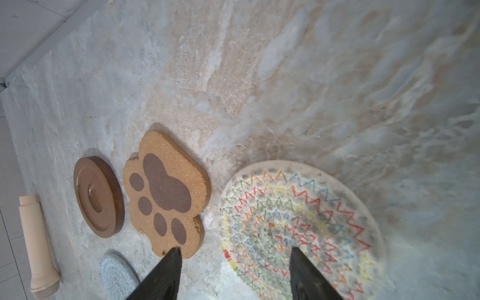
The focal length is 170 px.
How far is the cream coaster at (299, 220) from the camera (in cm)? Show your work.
Actual span ≈ 10.0 cm
Opposite edges: (220, 230), (379, 230)
Span in pixels = 379 - 220 = 159 px
Depth = focal length · actual span / span in pixels = 170 · 10.0 / 159 = 10.7 cm
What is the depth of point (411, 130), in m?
0.079
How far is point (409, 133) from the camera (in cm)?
8.0
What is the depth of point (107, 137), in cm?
20.6
